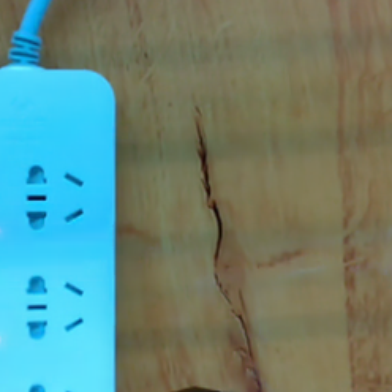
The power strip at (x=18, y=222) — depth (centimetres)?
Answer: 26.8cm
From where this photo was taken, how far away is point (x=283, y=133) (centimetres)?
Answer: 31.6cm
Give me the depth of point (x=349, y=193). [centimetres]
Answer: 32.3cm
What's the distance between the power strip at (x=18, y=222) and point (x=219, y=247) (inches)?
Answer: 3.6in
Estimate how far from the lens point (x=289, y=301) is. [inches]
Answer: 12.6in
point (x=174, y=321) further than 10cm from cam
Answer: Yep
